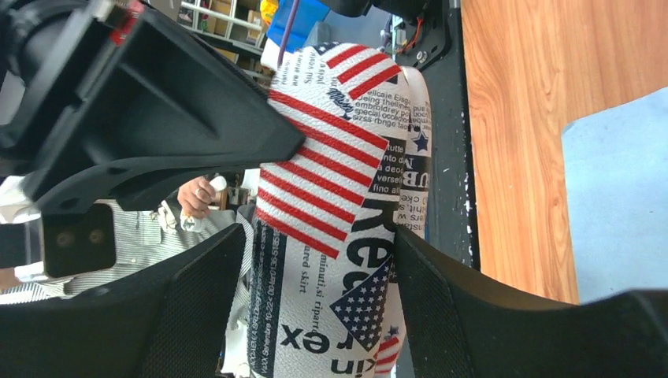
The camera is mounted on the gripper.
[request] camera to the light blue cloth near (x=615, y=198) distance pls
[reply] 215 mm.
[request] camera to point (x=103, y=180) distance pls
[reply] 144 mm.
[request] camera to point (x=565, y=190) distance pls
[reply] 245 mm.
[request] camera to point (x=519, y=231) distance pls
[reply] 274 mm.
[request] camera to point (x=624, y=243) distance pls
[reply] 208 mm.
